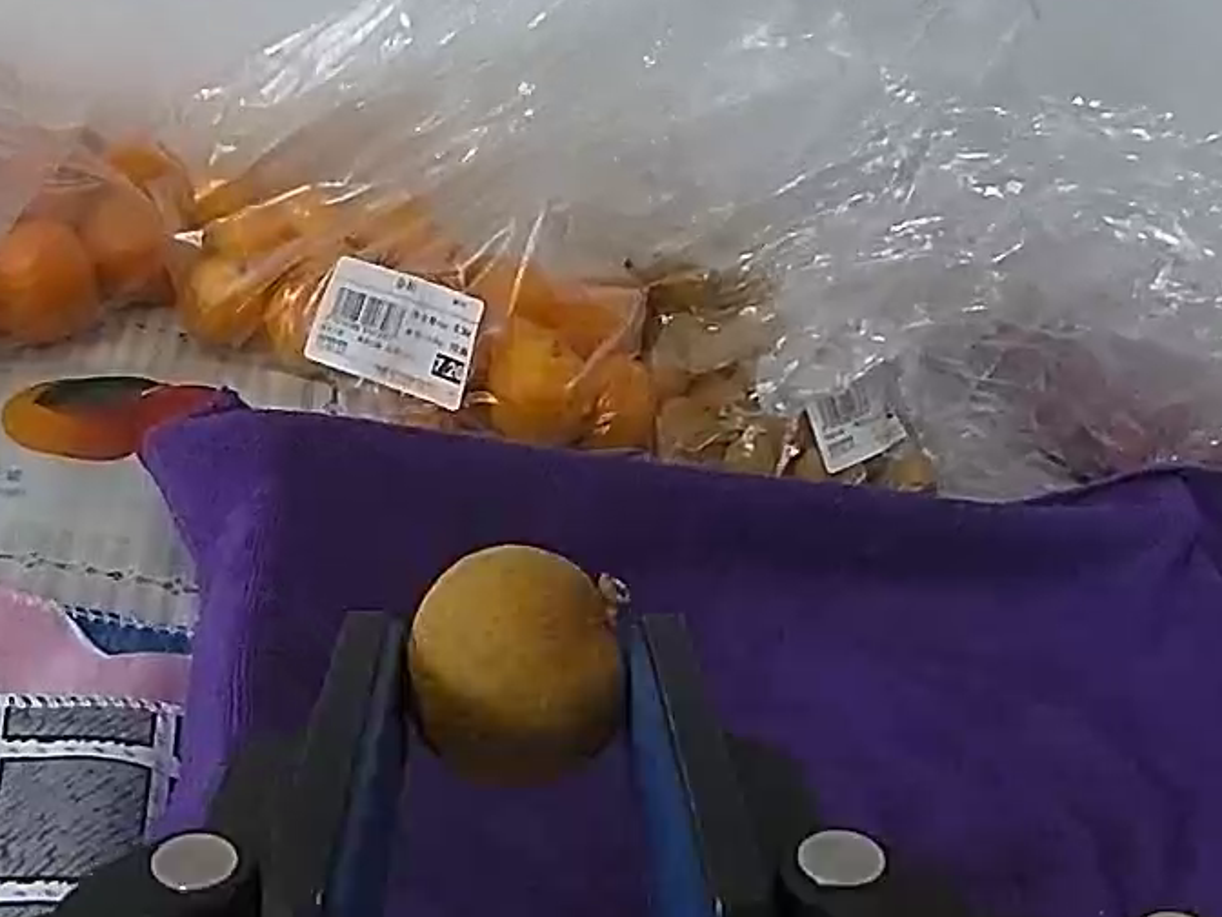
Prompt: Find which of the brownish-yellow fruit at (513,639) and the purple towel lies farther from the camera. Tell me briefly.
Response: The purple towel is the farther one.

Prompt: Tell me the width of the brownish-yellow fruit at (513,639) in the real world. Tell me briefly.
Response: I'd estimate 2.1 centimetres.

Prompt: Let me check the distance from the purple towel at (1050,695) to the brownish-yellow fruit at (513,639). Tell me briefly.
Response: 28.6 centimetres

